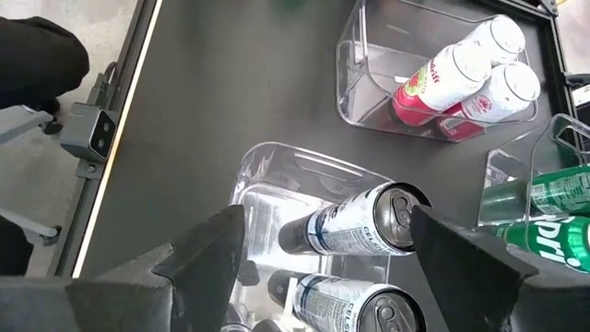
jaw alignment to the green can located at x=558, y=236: right: 29.1 cm, down: 14.1 cm
